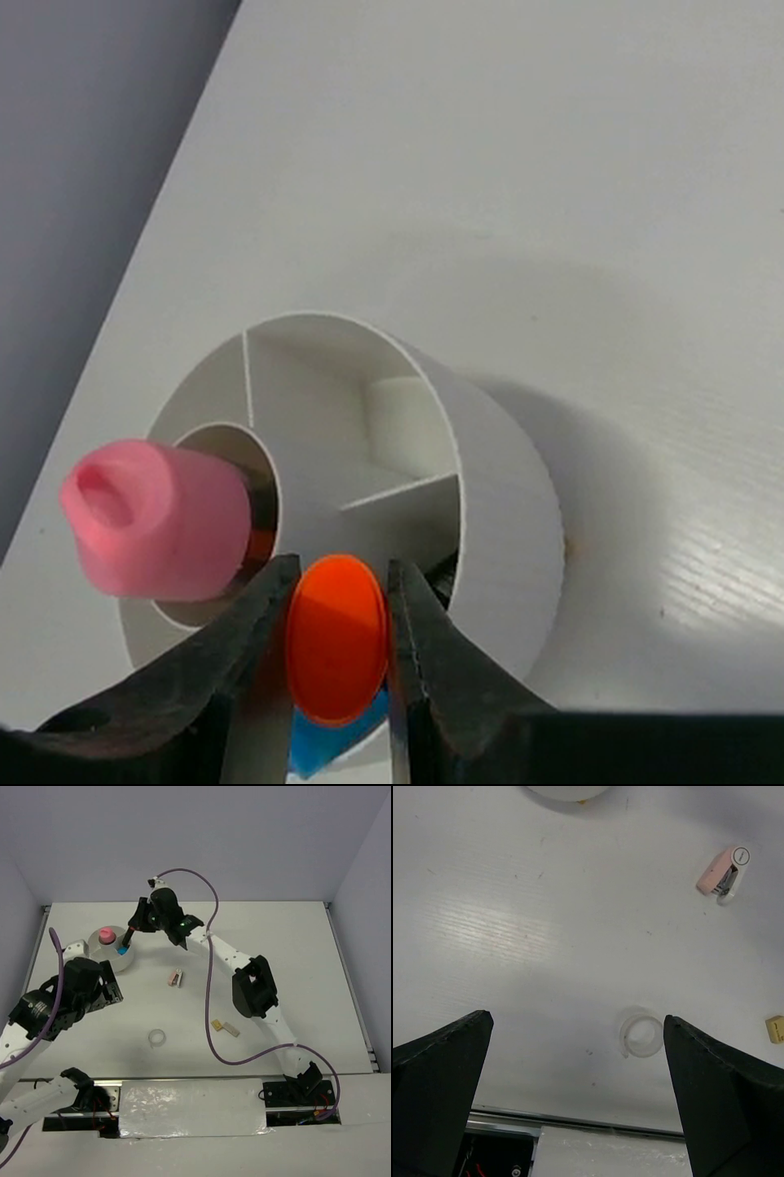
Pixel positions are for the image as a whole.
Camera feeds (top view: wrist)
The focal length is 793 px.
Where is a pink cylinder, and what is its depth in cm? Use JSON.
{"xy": [151, 523], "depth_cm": 19.5}
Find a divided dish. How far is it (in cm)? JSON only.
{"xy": [507, 473], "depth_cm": 23.4}
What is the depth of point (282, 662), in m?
0.094
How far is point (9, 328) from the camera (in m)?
0.502
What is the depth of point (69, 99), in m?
0.476
